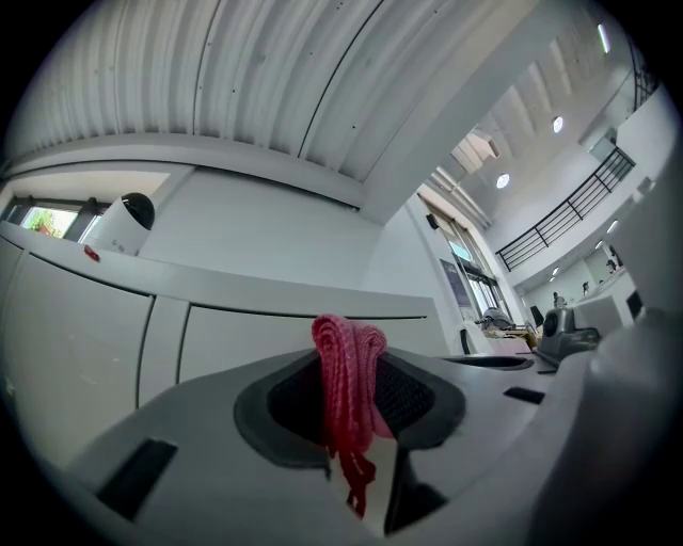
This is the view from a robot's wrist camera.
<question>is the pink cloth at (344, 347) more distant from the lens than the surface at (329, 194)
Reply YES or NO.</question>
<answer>NO.</answer>
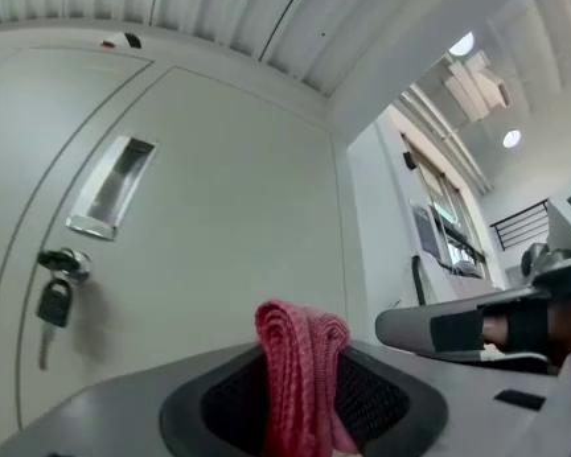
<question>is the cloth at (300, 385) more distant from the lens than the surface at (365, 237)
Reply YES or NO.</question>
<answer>NO.</answer>
